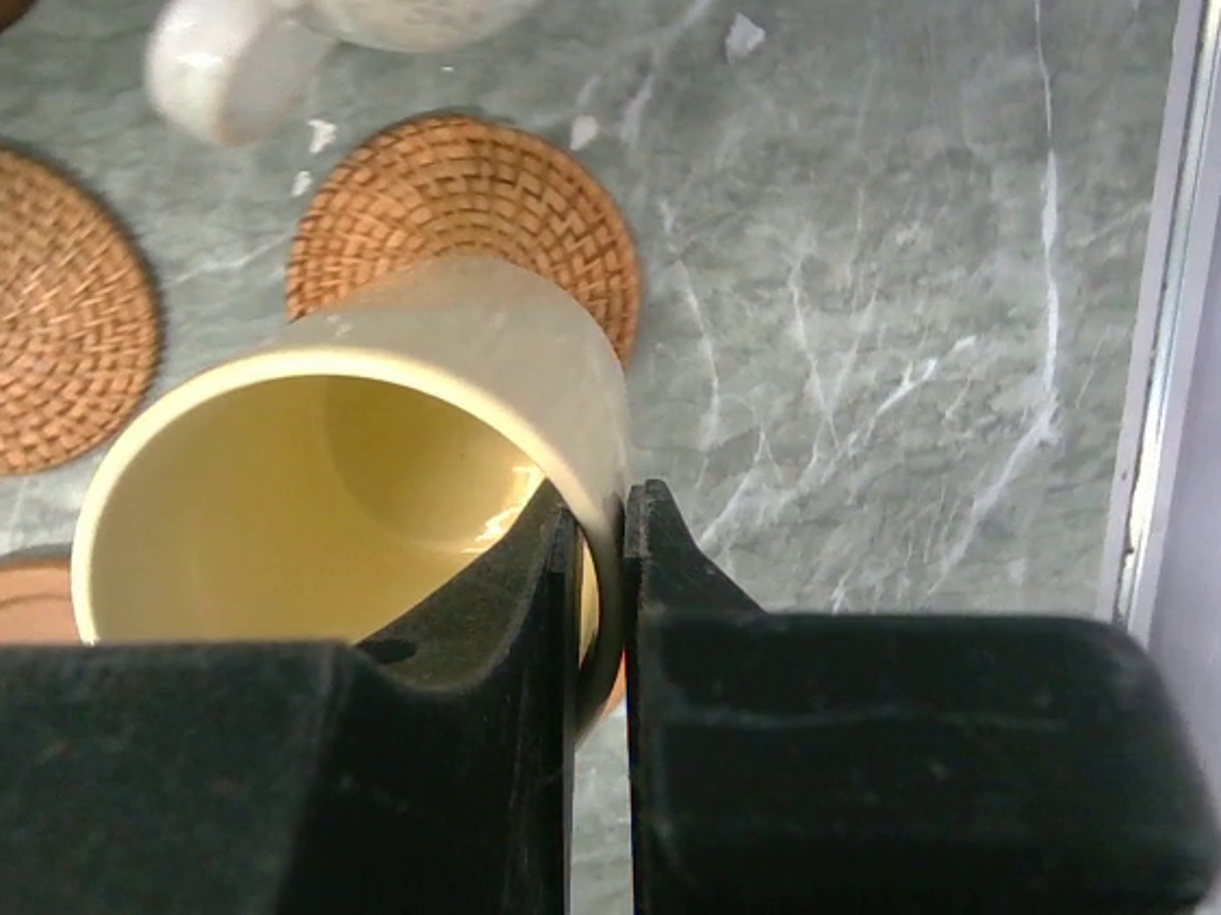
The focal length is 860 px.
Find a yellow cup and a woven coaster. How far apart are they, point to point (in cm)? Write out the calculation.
Yellow cup: at (350, 482), depth ≈ 19.3 cm
Woven coaster: at (469, 233), depth ≈ 25.9 cm
Offset in the image plane ≈ 7.0 cm
Depth offset = 25.9 - 19.3 = 6.6 cm
Straight-line distance = sqrt(offset in the image plane^2 + depth offset^2) = sqrt(7.0^2 + 6.6^2) = 9.6 cm
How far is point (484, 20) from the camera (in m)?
0.19
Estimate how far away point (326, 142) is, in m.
0.25
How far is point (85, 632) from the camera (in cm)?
12.4
